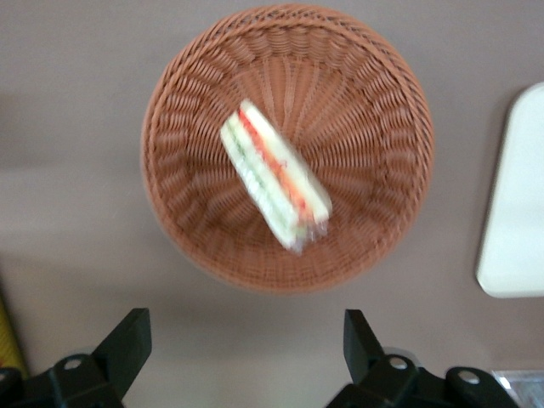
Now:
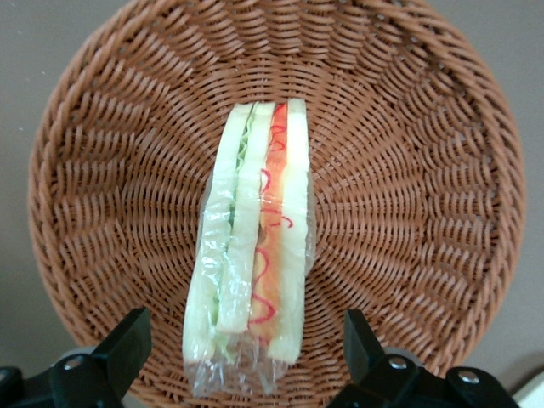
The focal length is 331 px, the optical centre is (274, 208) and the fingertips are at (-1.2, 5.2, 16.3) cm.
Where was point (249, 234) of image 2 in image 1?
[273, 184]
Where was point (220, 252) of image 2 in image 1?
[267, 199]
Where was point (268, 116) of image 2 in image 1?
[239, 123]
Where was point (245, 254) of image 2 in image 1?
[277, 193]
